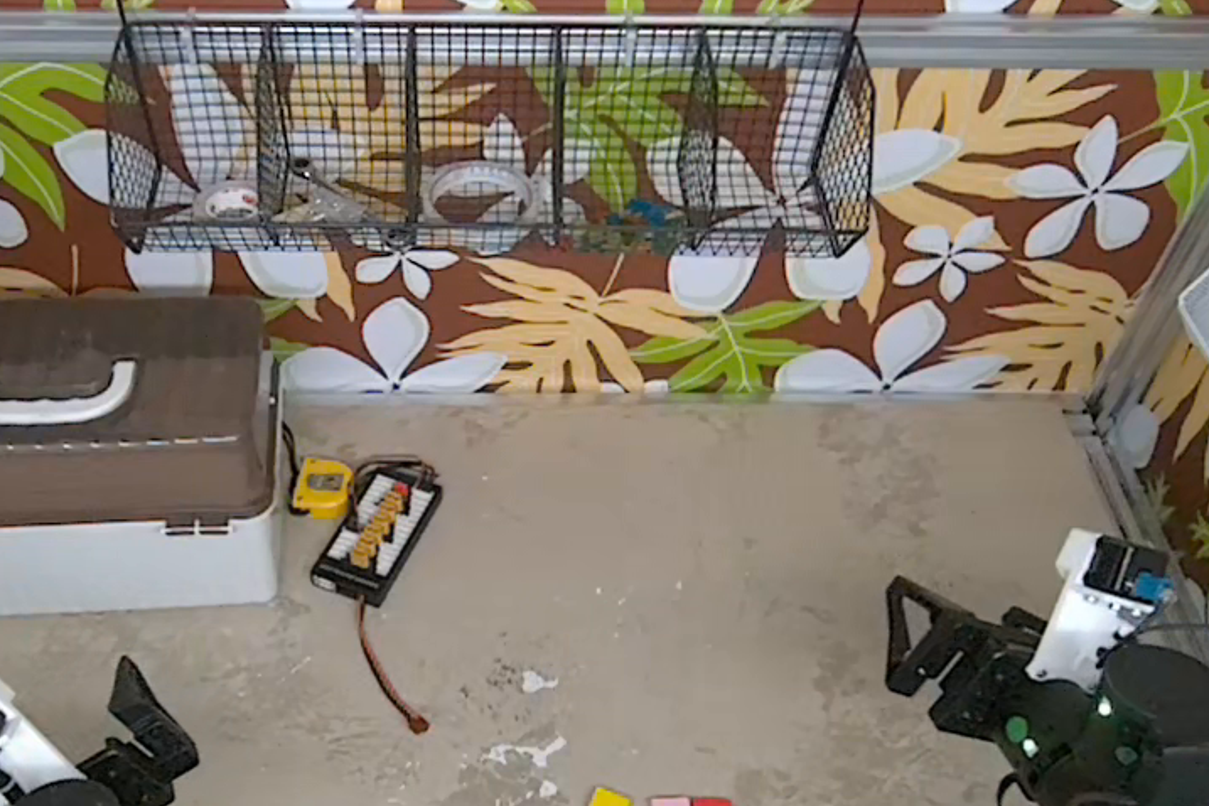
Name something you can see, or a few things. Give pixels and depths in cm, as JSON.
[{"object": "white box brown lid", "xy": [103, 454], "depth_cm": 90.3}, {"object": "red wire", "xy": [419, 724], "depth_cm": 100.0}, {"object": "black wire basket", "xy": [493, 117], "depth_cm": 102.1}, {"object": "black charger board", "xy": [366, 557], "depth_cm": 108.5}]
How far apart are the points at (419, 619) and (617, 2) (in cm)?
52.1
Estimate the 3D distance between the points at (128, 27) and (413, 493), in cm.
45.1
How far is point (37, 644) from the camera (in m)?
1.06
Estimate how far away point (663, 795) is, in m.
0.95
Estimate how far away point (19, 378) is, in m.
0.95
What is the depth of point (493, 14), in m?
0.94
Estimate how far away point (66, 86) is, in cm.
100.1
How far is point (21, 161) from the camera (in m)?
1.06
